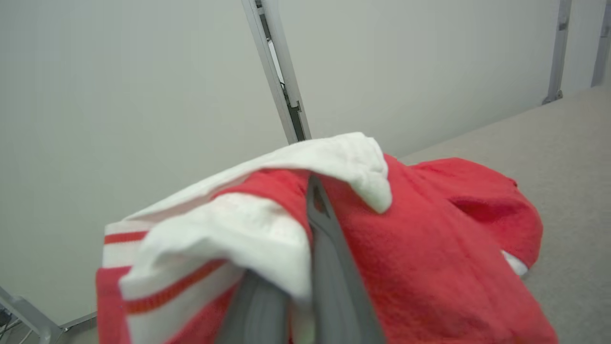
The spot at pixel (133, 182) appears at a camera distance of 25.1 in.
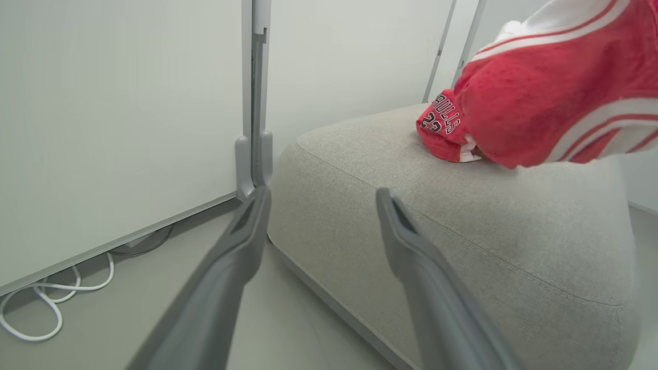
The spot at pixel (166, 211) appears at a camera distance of 26.0 in.
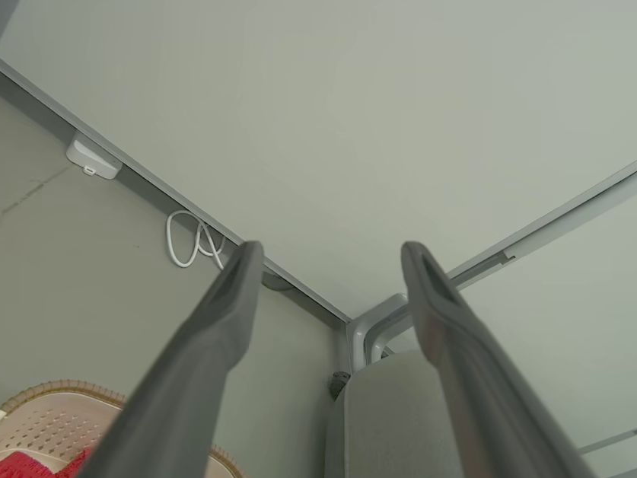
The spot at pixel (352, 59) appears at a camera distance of 23.7 in.
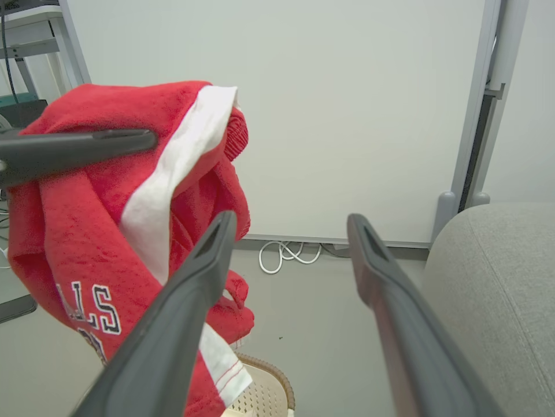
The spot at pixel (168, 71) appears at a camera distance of 28.4 in.
